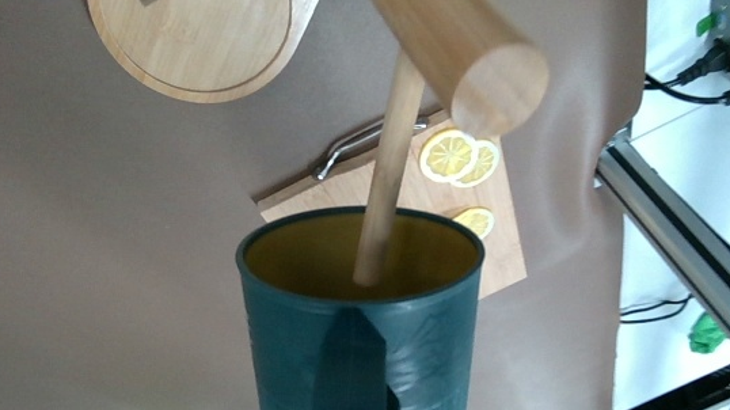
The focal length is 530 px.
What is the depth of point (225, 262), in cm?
54.8
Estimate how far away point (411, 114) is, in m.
0.155
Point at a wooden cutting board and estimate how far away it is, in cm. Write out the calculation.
Location: (210, 42)
Edge pixels: (92, 19), (310, 19)
Size in pixels = 310 - 92 = 218 px
Physical size ~ 14.0 cm
Distance = focal length * physical size / size in pixels = 530 * 14.0 / 218 = 34.0 cm
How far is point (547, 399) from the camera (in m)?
1.236
